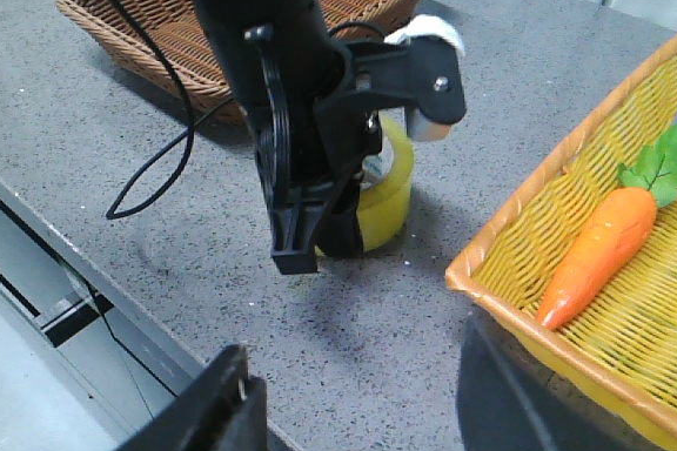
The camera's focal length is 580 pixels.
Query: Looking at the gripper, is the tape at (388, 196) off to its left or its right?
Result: The tape at (388, 196)? right.
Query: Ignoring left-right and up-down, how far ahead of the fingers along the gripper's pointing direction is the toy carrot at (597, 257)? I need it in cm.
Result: It's 24.7 centimetres.
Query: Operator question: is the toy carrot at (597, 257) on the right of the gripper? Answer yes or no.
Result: Yes.
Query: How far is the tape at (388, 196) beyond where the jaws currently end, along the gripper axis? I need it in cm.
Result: 27.4 centimetres forward.
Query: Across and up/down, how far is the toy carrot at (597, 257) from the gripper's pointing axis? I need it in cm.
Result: Move 15.7 centimetres right and 8.1 centimetres down.
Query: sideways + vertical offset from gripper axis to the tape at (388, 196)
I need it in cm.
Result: Move the gripper 2.3 centimetres right and 4.8 centimetres down.
